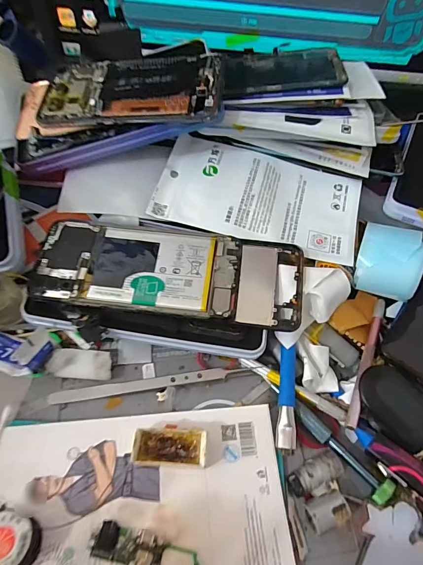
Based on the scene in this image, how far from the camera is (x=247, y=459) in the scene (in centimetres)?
24.6

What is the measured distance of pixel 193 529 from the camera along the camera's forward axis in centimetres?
22.2

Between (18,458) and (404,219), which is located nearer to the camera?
(18,458)

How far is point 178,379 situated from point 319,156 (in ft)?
0.770

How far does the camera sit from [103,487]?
0.232 meters

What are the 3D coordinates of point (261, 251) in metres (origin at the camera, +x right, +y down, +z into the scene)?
(0.042, -0.026, 0.302)

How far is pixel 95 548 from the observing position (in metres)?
0.214

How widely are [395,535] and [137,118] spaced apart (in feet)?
1.160

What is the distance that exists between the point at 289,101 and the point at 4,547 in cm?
37.8

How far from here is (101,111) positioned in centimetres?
31.1

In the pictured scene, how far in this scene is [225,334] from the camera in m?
0.277

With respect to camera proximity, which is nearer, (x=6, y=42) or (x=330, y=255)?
(x=330, y=255)

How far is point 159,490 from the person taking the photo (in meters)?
0.233

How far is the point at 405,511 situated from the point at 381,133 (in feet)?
0.988

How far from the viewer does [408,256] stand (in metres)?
0.275

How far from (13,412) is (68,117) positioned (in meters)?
0.244

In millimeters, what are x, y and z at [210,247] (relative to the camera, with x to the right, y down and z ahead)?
(-1, -28, 291)

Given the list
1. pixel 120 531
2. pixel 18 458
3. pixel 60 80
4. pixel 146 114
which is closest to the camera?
pixel 120 531

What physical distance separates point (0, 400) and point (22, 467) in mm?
52

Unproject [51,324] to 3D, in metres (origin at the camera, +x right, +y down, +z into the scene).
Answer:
(-0.124, 0.032, 0.279)

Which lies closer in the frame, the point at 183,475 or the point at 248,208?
the point at 183,475

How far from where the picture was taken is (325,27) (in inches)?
13.95

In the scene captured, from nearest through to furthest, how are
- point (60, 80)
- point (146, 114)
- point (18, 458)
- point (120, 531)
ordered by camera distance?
point (120, 531)
point (18, 458)
point (146, 114)
point (60, 80)
